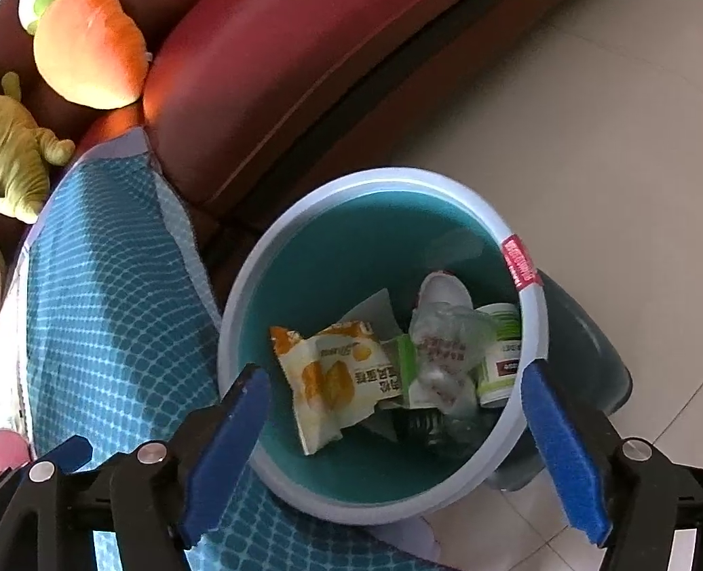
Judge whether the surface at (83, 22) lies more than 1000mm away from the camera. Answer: No
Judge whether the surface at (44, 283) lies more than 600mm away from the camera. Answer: No
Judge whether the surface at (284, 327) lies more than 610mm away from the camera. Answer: No
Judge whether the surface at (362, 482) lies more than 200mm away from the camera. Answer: Yes
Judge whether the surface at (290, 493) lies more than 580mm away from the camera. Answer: No
